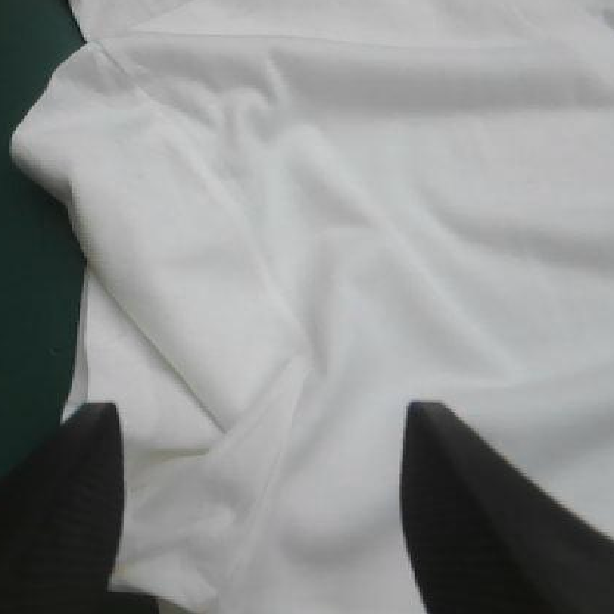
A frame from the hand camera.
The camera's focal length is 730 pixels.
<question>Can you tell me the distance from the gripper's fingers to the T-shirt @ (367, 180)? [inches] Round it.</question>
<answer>7 in</answer>
